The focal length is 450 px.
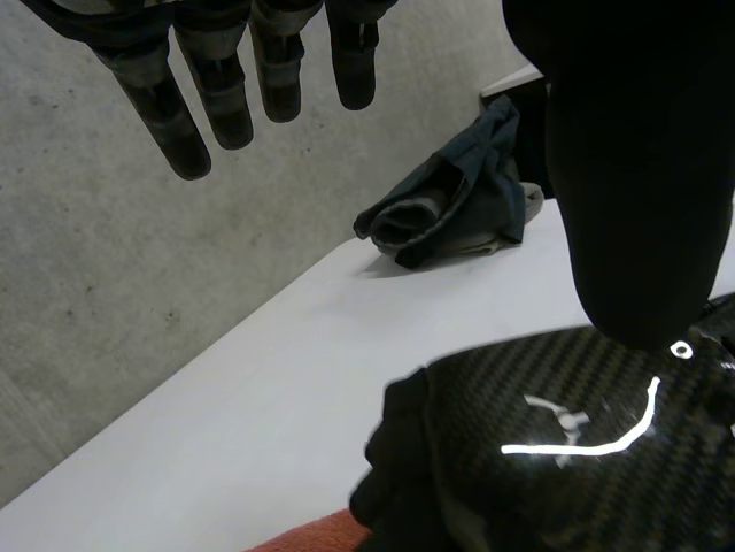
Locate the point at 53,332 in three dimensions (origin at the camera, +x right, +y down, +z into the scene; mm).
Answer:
(-393, 66, 556)

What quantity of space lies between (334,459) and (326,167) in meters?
0.727

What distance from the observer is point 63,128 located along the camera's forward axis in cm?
58.2

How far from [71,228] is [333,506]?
50.0 centimetres

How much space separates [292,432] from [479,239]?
0.352m

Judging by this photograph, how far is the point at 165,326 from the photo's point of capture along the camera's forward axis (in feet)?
2.199

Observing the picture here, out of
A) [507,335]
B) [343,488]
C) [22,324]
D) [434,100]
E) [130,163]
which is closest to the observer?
[343,488]

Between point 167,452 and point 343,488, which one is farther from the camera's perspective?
point 167,452

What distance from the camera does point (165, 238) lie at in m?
0.680

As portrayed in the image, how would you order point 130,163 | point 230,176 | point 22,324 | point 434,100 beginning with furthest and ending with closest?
1. point 434,100
2. point 230,176
3. point 130,163
4. point 22,324

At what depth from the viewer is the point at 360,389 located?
0.443 m

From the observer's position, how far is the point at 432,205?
0.592m

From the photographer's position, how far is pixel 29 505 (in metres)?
0.485

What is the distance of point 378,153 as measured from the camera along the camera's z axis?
44.51 inches

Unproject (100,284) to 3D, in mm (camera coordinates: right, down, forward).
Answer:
(-361, 6, 603)

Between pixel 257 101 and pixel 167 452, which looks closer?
pixel 167 452

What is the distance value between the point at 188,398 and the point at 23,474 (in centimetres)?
19.6

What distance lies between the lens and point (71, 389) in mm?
568

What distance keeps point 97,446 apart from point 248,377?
20.4cm

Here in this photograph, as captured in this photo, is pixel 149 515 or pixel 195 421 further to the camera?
pixel 195 421

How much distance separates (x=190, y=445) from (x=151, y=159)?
16.98 inches

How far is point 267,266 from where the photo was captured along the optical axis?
829mm

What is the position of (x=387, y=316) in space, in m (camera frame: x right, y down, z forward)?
(0.024, 0.046, 0.567)
